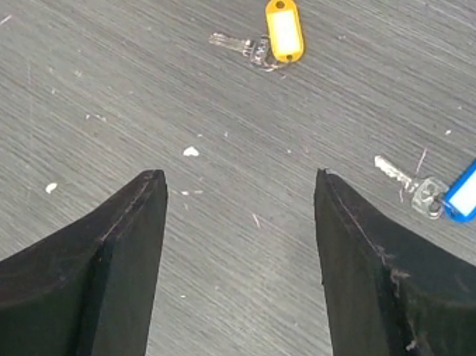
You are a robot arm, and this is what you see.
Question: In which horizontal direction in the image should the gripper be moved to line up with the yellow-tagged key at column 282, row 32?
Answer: right

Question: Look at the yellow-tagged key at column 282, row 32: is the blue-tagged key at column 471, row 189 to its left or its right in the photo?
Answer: right

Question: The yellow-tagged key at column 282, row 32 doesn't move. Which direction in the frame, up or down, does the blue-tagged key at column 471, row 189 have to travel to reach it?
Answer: up

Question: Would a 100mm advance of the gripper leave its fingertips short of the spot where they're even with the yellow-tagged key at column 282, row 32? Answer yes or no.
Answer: yes

